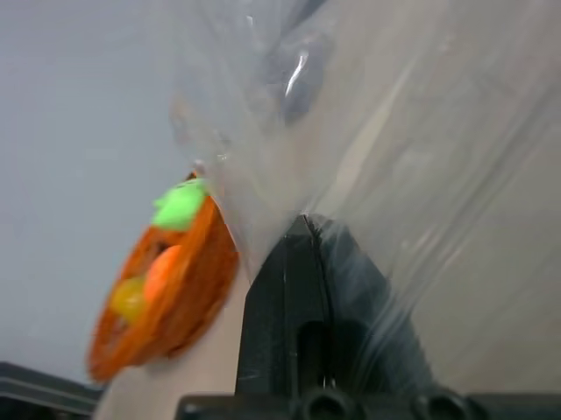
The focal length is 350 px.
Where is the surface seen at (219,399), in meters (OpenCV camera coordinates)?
(-0.010, 0.031, 0.057)

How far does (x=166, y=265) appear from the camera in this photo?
1.020 feet

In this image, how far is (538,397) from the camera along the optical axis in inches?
1.66

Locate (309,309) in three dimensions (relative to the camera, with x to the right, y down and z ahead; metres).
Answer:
(0.005, 0.018, 0.063)

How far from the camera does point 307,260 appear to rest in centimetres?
7.3

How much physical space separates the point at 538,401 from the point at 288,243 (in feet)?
0.15

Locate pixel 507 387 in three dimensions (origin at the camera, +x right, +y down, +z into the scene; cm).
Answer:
(8.6, 6.6, 12.9)

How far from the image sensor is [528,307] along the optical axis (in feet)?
0.47

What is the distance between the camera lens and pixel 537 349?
0.432 feet

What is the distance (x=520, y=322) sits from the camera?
14.0 cm

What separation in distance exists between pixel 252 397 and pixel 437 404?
24 mm

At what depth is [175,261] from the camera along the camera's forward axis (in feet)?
0.94

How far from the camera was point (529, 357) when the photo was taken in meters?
0.13

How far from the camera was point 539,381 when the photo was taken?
0.12 meters
